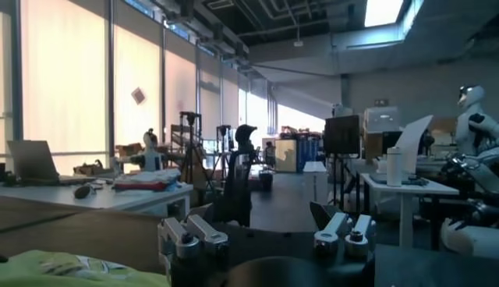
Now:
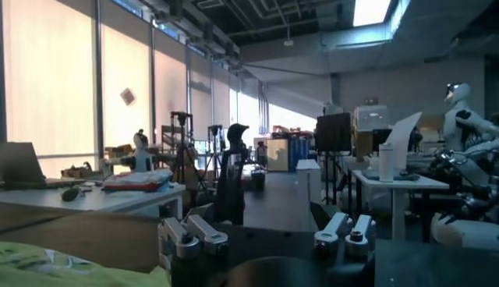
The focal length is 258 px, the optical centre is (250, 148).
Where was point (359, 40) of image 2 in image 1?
[371, 40]
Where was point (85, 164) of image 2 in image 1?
[96, 161]
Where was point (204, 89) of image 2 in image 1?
[213, 89]
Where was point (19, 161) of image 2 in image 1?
[34, 158]
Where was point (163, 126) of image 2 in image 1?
[172, 126]
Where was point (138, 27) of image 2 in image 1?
[149, 28]
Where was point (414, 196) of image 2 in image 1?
[424, 201]
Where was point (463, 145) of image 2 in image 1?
[476, 149]
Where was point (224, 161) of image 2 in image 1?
[232, 160]
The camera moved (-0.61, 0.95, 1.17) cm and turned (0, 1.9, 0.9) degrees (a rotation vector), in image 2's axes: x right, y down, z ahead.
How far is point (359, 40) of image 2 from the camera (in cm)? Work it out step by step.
Match in image 1: (371, 40)
Lens distortion: small
Without the rotation = (371, 40) rotated by (0, -1.9, -0.9) degrees = (359, 40)
Disparity in x = 359 - 359 = 0 px, too small to triangulate
Depth by eye ≈ 587.4 cm
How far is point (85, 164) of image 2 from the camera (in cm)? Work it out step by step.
Match in image 1: (96, 161)
Lens distortion: small
Without the rotation = (96, 161) rotated by (0, -1.9, -0.9) degrees = (84, 164)
Disparity in x = 84 - 85 = -1 px, too small to triangulate
Depth by eye ≈ 383.5 cm
